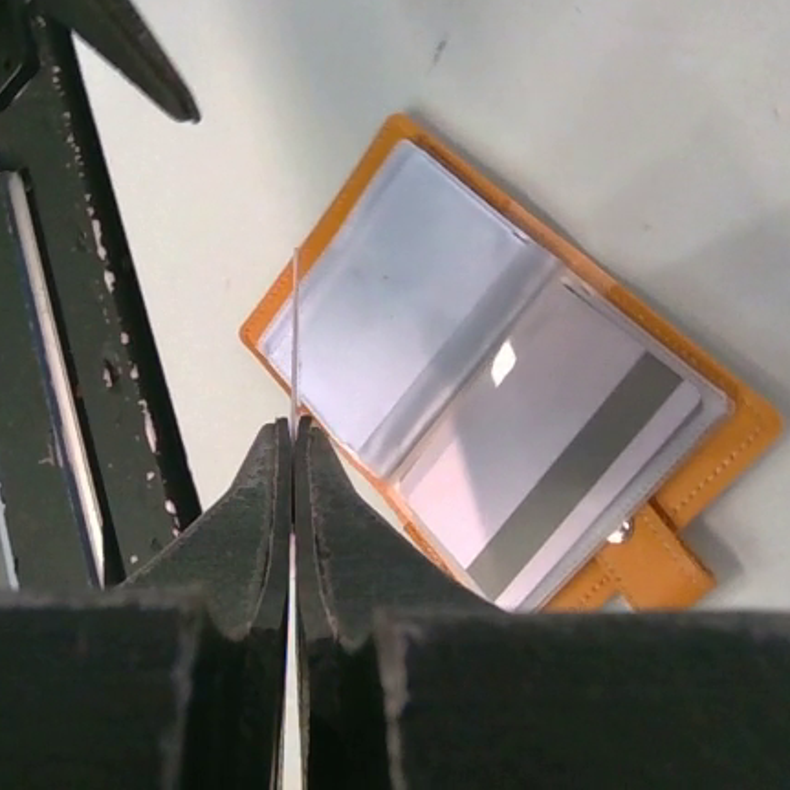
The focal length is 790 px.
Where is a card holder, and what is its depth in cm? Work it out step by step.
Position in the image: (519, 266)
Edge pixels: (300, 245), (679, 537)
Apparent size = sqrt((679 - 300)**2 + (537 - 245)**2) = 478 px
Physical size ~ 16.0 cm
Depth = focal length * physical size / apparent size = 790 * 16.0 / 478 = 26.4 cm
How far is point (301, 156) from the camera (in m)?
0.307
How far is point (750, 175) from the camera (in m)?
0.210
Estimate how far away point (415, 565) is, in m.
0.083
